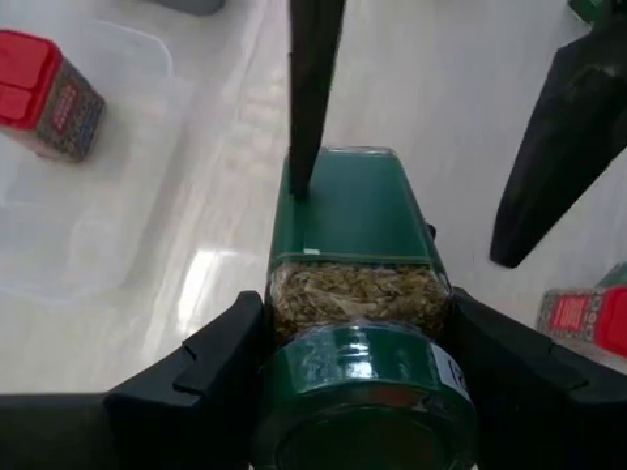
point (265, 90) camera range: 390mm
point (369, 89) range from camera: 398mm
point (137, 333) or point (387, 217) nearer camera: point (387, 217)
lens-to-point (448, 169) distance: 392mm
